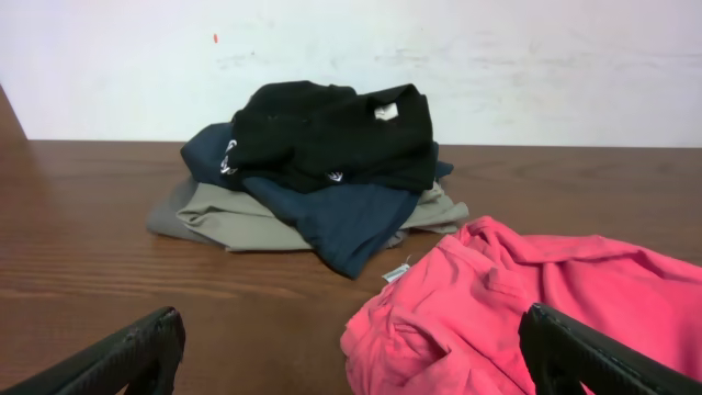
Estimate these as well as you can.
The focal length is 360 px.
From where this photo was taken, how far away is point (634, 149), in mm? 621 mm
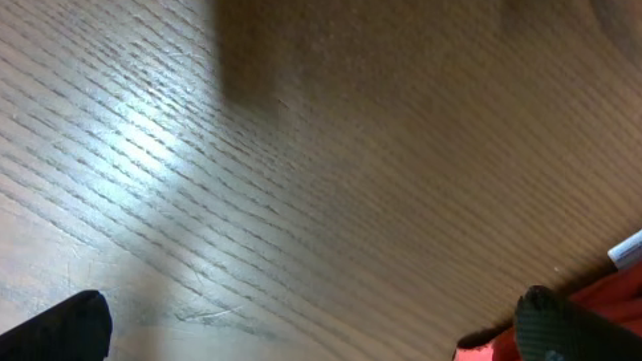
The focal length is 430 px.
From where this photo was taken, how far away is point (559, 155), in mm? 175 mm
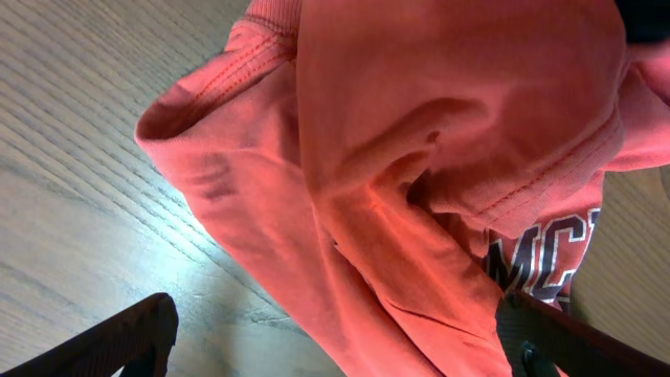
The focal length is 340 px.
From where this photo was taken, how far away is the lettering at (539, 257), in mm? 168 mm
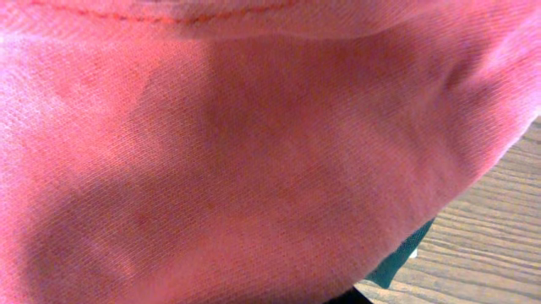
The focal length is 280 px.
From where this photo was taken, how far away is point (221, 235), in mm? 72 mm
